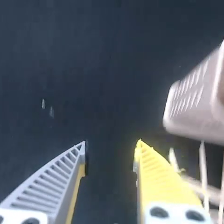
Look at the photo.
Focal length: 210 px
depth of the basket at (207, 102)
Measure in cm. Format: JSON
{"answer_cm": 18.5}
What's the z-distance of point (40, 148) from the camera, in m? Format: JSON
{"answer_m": 0.312}
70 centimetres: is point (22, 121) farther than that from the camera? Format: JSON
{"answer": false}
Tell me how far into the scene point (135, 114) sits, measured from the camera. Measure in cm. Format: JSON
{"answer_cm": 31.5}
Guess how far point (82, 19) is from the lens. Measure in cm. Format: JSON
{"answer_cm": 33.4}
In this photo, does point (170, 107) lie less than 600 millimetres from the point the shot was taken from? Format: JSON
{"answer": true}
